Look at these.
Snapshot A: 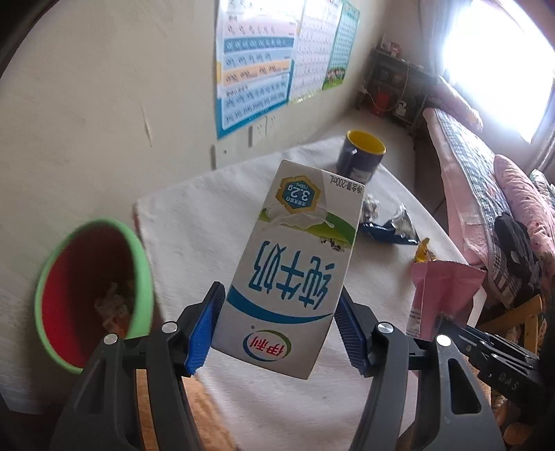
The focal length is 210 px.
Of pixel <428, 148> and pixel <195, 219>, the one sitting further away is pixel <428, 148>.
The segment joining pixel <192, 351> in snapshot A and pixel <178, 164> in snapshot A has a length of 48.7 centimetres.
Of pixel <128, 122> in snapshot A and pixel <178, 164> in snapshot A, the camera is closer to pixel <128, 122> in snapshot A.
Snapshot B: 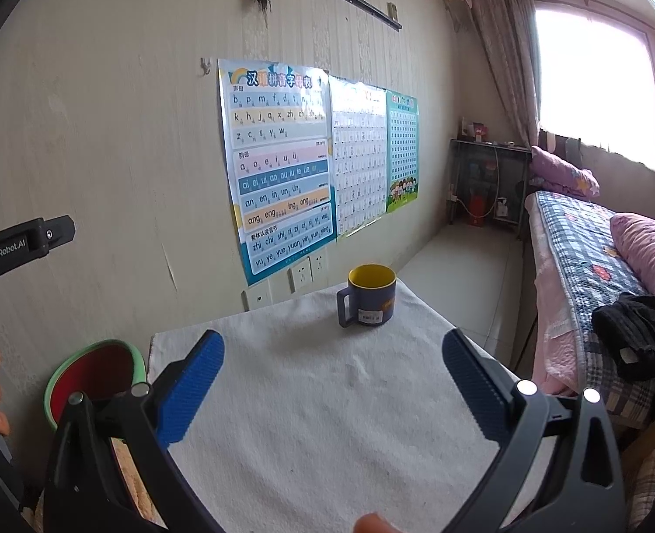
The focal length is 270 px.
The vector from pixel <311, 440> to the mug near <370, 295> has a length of 24.3 centimetres.
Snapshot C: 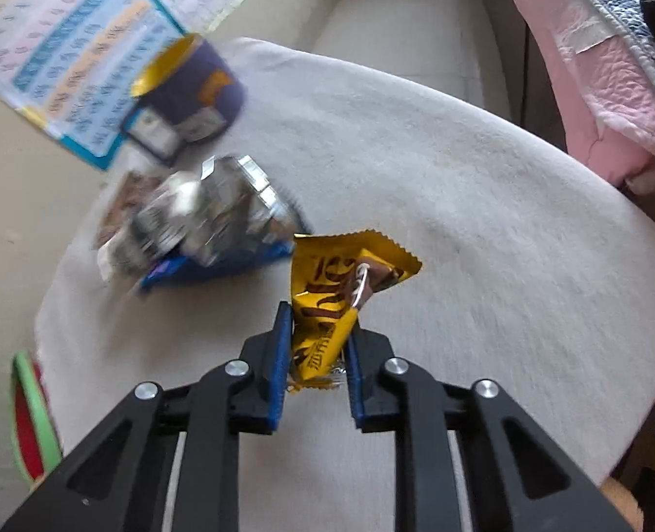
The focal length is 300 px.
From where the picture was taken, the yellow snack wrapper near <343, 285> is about 11.2 centimetres away.
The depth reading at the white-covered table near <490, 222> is 14.2 centimetres.
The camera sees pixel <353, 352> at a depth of 9.2 centimetres.
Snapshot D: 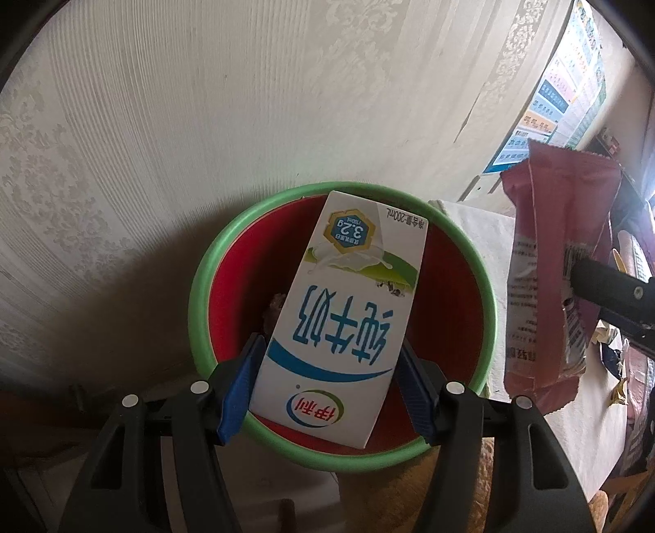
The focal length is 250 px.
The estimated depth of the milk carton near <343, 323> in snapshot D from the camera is 9.8 centimetres.
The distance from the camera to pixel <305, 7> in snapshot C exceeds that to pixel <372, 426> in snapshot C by 77.7 centimetres.
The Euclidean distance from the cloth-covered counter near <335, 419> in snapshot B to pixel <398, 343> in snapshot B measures 17.4 centimetres.
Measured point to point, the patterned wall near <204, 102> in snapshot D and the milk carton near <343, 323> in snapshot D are 16.8 centimetres apart.
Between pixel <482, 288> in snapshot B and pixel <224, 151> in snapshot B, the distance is 136.6 centimetres.
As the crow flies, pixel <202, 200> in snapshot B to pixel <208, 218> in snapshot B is 4.5 centimetres.
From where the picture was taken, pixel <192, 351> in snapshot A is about 6.6 centimetres away.
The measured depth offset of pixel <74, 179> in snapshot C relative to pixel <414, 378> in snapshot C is 30.5 centimetres.
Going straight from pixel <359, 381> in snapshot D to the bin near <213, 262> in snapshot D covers 13.4 centimetres.
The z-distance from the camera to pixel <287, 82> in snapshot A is 63.9 centimetres.
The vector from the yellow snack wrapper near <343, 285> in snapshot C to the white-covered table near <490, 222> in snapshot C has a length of 9.0 centimetres.
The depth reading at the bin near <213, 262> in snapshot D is 17.1 centimetres.
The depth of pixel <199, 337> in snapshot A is 7.4 centimetres.
